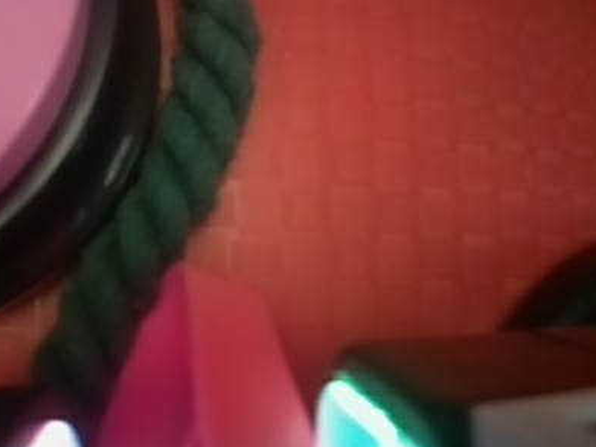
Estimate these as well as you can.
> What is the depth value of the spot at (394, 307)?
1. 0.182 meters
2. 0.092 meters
2
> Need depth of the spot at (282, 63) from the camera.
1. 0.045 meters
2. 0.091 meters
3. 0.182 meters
2
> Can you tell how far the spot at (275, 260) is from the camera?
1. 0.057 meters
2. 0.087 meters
2
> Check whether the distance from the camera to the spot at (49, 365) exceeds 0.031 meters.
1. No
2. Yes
2
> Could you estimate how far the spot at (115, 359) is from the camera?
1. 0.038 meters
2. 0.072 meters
2
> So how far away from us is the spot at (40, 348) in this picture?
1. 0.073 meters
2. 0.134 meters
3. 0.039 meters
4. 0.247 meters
1
